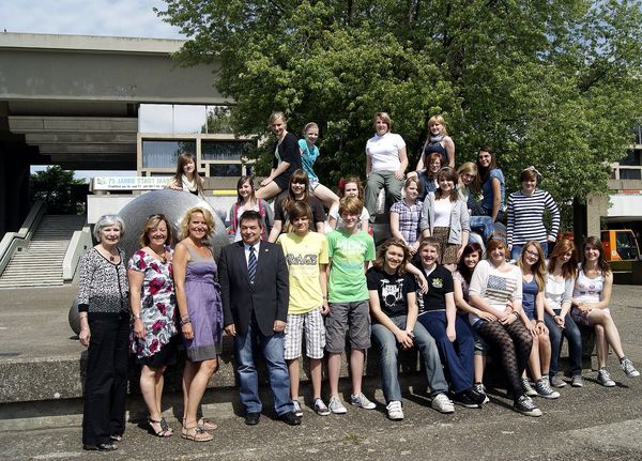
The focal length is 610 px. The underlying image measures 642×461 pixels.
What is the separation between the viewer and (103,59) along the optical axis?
35.8 metres

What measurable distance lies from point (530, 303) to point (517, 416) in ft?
4.74

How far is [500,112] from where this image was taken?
18047 millimetres

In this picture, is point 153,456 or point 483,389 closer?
point 153,456

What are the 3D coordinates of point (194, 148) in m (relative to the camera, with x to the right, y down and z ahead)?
(-8.23, -5.35, 39.69)

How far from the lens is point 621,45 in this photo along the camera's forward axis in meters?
21.9

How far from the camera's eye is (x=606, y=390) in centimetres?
621

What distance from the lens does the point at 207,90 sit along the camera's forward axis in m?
37.0

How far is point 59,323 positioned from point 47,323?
0.34 metres

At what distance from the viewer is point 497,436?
15.9ft

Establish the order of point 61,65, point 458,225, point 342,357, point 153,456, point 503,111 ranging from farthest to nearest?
point 61,65 → point 503,111 → point 458,225 → point 342,357 → point 153,456

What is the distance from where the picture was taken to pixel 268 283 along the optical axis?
5164 mm

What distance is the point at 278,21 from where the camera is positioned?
2014 centimetres

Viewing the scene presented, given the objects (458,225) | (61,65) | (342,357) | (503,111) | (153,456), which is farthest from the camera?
(61,65)

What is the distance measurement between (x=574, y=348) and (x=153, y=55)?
33917 millimetres

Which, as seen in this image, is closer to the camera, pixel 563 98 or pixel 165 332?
pixel 165 332

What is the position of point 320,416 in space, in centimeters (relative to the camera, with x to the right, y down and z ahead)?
(0, 163, 536)

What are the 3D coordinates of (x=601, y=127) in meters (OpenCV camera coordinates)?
(8.71, -3.19, 18.97)

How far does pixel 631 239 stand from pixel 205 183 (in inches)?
933

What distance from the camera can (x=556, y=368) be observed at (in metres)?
6.45

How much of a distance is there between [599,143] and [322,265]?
55.2 ft

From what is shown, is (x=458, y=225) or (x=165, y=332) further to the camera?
(x=458, y=225)

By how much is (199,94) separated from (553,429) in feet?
114
